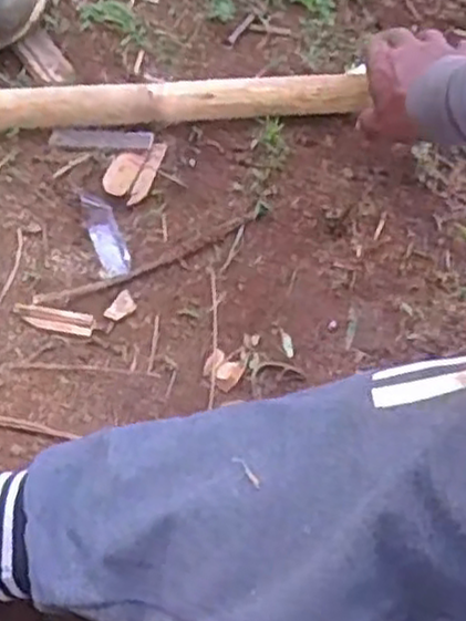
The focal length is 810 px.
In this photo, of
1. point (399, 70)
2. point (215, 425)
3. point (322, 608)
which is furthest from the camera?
point (399, 70)

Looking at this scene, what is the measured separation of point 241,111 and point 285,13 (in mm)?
155

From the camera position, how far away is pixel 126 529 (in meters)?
0.468

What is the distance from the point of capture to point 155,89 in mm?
730

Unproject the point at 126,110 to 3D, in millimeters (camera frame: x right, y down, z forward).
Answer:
(-98, -186, 734)

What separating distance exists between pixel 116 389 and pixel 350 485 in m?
0.254

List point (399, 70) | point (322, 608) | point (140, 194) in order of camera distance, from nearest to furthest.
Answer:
point (322, 608)
point (399, 70)
point (140, 194)

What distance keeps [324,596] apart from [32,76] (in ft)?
1.849

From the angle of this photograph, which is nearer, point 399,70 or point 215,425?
point 215,425

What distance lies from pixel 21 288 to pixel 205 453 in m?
0.265

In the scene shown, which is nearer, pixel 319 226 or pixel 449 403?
pixel 449 403

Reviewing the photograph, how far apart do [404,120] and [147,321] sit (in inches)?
10.18

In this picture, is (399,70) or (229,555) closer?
(229,555)

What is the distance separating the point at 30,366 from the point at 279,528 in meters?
0.288

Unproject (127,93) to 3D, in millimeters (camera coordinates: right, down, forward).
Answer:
(-96, -199, 727)

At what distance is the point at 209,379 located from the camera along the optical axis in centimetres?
64.9

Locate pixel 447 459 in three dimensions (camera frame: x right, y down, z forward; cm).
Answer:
(10.5, 7.3, 41.2)

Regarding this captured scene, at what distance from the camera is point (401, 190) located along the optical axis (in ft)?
2.434

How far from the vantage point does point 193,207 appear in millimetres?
716

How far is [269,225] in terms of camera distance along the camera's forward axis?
2.347 ft

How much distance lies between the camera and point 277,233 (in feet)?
2.341

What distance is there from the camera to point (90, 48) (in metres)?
0.801

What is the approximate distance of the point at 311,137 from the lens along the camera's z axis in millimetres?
759
